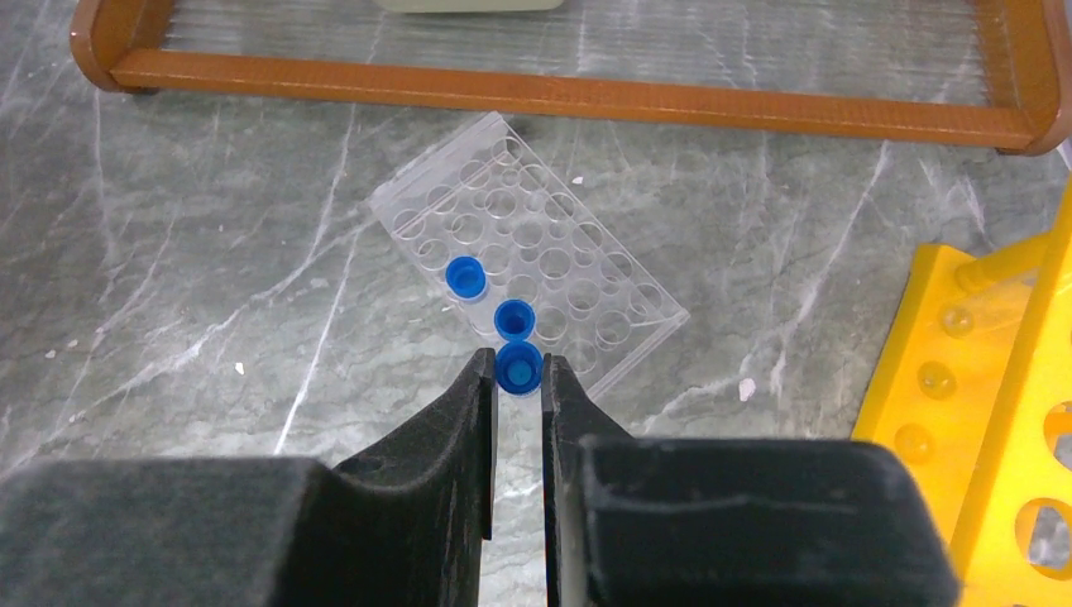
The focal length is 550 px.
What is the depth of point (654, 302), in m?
0.270
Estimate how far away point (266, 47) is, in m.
0.312
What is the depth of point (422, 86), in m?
0.278
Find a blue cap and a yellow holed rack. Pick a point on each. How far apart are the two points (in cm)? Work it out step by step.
Blue cap: pixel (518, 361), depth: about 13.9 cm
Yellow holed rack: pixel (966, 410), depth: about 24.1 cm
Offset across the image: about 19.7 cm
Depth offset = 24.1 - 13.9 = 10.2 cm
Distance = sqrt(offset across the image^2 + depth offset^2) = sqrt(19.7^2 + 10.2^2) = 22.2 cm
